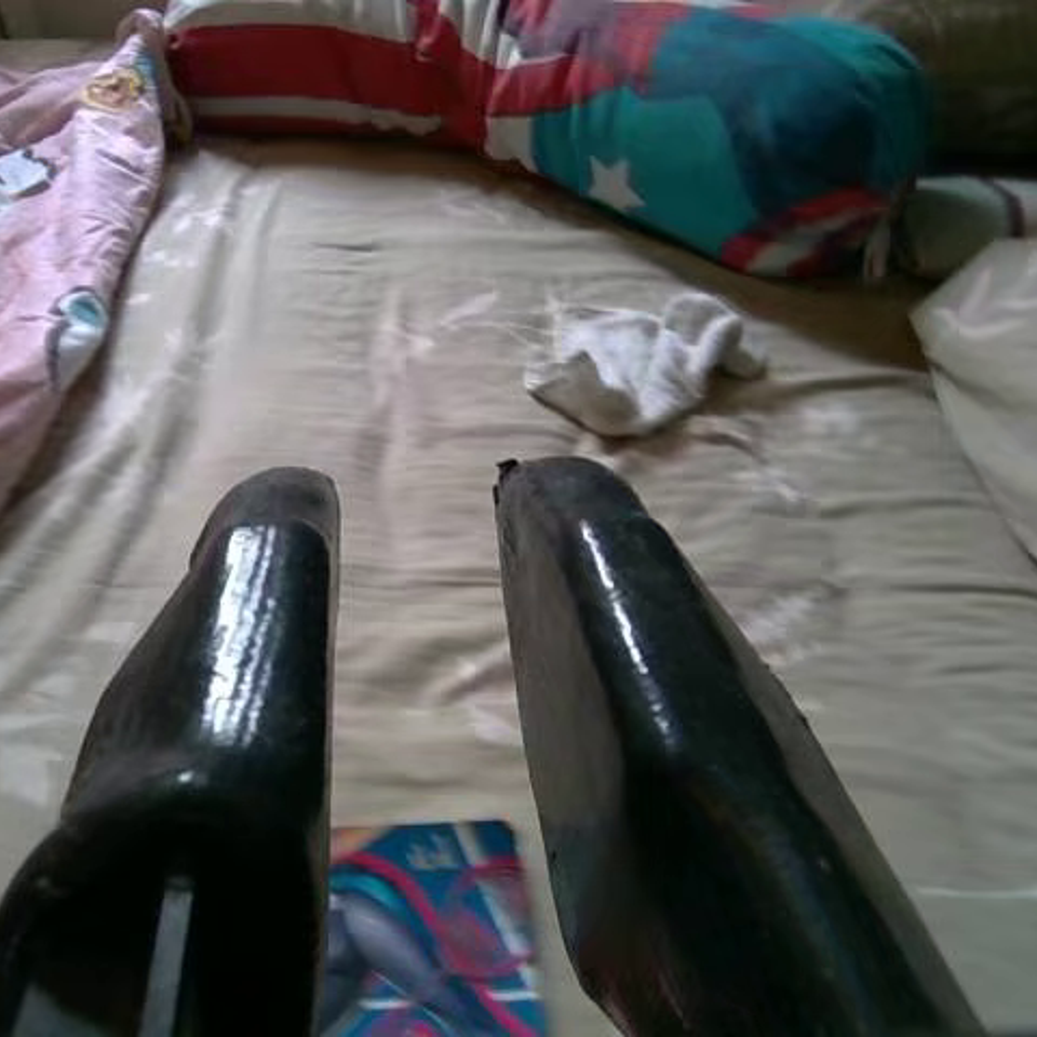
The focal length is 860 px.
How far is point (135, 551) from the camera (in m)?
0.563
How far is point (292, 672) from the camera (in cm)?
6.3
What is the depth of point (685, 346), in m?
0.691
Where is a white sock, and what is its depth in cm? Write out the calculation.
Position in the image: (640, 359)
Edges: (532, 396), (750, 341)
Size in pixels = √((750 - 532)² + (396 - 341)²) = 225 px
Physical size ≈ 19.1 cm
Depth = focal length × physical size / size in pixels = 860 × 19.1 / 225 = 73.0 cm
